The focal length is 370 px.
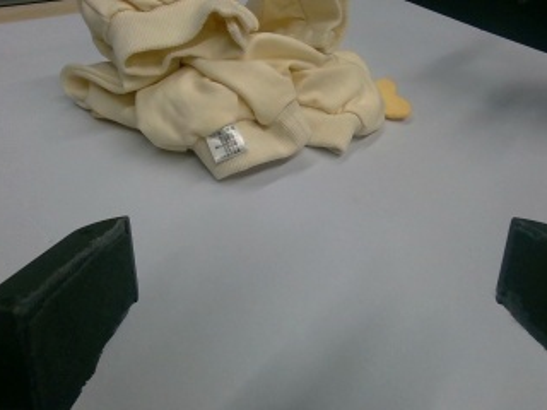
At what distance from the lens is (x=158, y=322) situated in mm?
157

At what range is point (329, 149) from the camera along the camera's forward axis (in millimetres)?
259

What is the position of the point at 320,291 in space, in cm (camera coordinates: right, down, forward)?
(2.3, 4.2, 17.8)

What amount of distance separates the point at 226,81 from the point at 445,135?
0.187 m

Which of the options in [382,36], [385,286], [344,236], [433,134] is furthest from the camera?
[382,36]

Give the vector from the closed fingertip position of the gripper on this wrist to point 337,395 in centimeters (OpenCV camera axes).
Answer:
(1.3, 6.8, 3.2)

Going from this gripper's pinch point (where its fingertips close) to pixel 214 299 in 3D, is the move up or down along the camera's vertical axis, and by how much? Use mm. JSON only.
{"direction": "down", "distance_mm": 35}

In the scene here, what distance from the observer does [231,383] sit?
144 mm

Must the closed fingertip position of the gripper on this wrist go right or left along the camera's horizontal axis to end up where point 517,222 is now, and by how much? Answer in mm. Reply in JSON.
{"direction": "right", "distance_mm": 41}

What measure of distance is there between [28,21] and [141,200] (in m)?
0.256

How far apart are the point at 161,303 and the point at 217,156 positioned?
0.284ft

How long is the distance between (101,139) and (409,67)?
308 mm

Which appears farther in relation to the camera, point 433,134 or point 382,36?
point 382,36

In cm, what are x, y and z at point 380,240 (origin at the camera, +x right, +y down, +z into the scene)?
(6.0, 2.0, 20.7)

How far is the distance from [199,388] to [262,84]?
16.1 centimetres

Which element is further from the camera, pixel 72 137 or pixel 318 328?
pixel 72 137

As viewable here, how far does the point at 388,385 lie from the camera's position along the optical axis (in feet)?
0.495

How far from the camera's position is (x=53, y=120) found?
0.795ft

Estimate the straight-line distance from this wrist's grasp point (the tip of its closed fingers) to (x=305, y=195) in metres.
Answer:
0.112

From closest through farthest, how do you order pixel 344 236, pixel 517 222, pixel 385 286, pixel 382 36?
1. pixel 517 222
2. pixel 385 286
3. pixel 344 236
4. pixel 382 36

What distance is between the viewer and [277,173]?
235mm

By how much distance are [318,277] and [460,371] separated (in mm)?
74

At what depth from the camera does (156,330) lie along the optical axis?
0.154 m

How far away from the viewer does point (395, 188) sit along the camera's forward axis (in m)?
0.240

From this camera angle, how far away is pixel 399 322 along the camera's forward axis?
0.565ft

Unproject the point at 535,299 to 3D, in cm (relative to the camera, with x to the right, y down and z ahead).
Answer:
(5.5, 2.0, 7.6)
